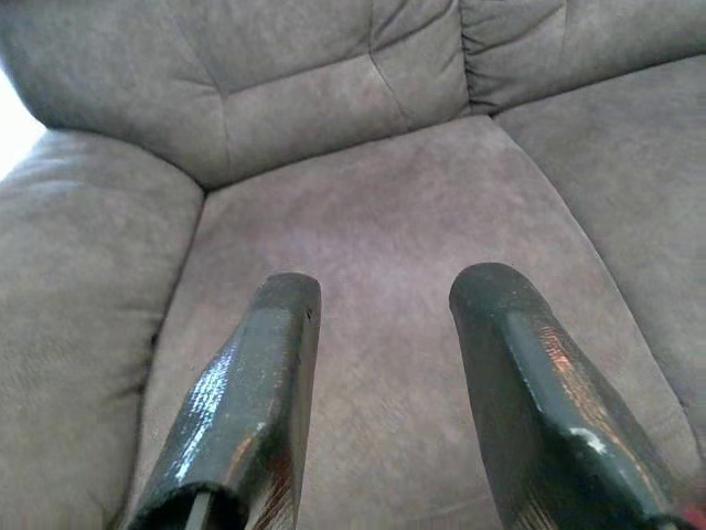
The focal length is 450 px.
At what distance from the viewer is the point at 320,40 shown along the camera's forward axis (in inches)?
24.92

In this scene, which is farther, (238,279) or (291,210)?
(291,210)

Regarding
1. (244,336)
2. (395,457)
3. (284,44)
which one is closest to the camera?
(244,336)

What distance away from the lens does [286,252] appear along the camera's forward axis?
1.727ft

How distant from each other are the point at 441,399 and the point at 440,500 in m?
0.081

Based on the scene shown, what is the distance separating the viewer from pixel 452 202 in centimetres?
52.3

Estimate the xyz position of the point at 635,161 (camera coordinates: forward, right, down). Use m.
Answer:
(0.507, 0.317, -0.118)

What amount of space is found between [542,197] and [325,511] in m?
0.391

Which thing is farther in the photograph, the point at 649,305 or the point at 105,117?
the point at 105,117

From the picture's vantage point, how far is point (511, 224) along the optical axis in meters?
0.480

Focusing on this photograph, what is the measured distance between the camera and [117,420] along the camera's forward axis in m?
0.400

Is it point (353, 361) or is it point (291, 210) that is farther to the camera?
point (291, 210)

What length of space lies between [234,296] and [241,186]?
0.251m

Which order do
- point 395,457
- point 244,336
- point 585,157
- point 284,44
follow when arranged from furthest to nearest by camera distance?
point 284,44 → point 585,157 → point 395,457 → point 244,336

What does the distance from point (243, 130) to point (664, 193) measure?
1.783 ft

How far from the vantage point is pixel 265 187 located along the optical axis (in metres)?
0.664

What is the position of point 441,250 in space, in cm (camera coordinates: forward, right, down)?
(46.8, 8.8, -1.6)

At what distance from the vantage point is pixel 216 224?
63.1cm

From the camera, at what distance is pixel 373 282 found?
0.456 m

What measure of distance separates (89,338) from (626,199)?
0.560m

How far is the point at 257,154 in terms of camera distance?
26.90 inches

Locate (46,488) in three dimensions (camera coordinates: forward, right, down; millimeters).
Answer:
(333, -230, 165)

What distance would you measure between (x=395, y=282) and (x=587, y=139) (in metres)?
0.330
